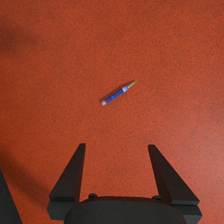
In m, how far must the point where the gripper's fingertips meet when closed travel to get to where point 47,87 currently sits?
0.312

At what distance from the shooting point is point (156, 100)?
36.4 centimetres

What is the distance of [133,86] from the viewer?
364 mm

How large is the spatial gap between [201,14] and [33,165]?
56.0 centimetres

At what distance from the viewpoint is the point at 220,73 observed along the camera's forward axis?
34.3 cm

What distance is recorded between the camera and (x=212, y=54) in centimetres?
33.8

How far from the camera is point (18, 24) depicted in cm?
36.5

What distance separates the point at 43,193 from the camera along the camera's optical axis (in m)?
0.443

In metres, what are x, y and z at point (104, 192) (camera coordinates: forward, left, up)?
(0.419, 0.022, -0.224)

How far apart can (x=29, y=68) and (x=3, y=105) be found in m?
0.138

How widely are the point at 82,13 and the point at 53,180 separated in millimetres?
452

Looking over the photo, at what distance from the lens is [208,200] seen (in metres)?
0.393

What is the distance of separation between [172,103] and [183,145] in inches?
4.16

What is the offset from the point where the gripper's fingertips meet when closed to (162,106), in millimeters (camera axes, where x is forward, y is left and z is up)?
(220, -113, 44)

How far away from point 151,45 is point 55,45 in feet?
0.754

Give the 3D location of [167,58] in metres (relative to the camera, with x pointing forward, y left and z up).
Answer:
(0.347, -0.122, 0.119)

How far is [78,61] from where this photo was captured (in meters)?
0.366

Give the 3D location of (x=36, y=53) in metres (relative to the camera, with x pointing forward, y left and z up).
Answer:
(0.373, 0.194, 0.150)

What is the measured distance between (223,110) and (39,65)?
448 mm

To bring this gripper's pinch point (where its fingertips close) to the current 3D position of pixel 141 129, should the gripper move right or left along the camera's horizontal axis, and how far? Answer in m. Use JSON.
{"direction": "right", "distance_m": 0.068}

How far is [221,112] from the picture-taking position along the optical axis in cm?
35.5
